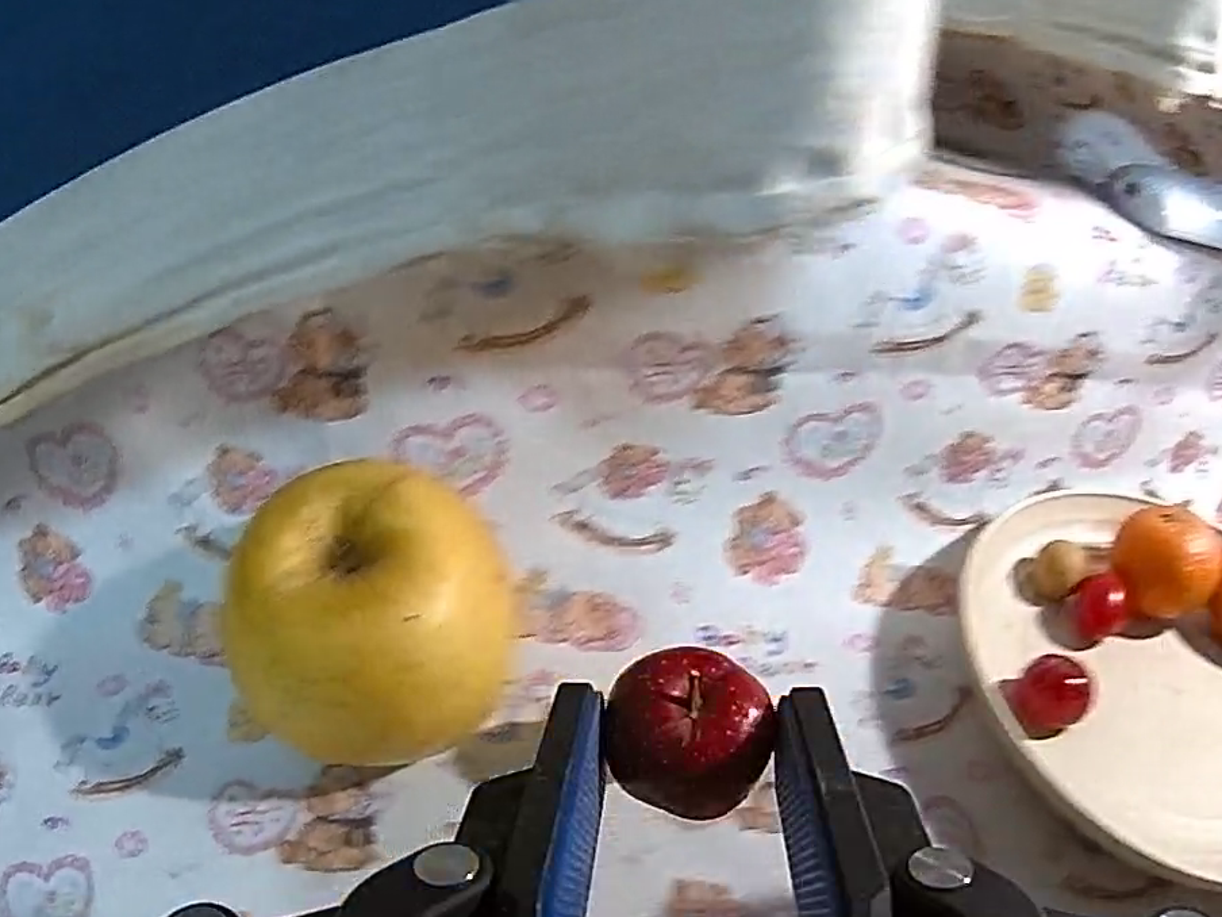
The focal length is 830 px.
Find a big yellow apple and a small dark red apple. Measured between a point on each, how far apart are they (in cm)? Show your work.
Big yellow apple: pixel (368, 607), depth ≈ 18.7 cm
Small dark red apple: pixel (692, 729), depth ≈ 11.4 cm
Gap in the image plane ≈ 7.6 cm
Depth gap = 18.7 - 11.4 = 7.3 cm
Straight-line distance = sqrt(gap in the image plane^2 + depth gap^2) = sqrt(7.6^2 + 7.3^2) = 10.5 cm
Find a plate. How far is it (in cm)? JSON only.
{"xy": [1199, 797], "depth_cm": 23.4}
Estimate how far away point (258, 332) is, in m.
0.217
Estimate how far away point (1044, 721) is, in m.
0.251
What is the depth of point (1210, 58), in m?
0.162
